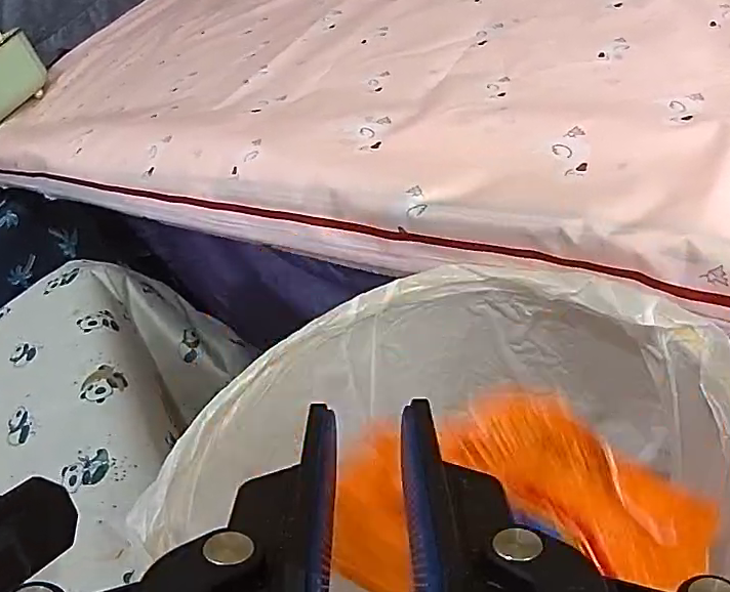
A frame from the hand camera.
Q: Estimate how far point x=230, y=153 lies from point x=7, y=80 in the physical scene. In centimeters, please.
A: 65.9 cm
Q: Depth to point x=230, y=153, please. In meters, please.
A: 0.407 m
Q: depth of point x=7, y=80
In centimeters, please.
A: 82.1 cm
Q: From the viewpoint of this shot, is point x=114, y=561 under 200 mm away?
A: No
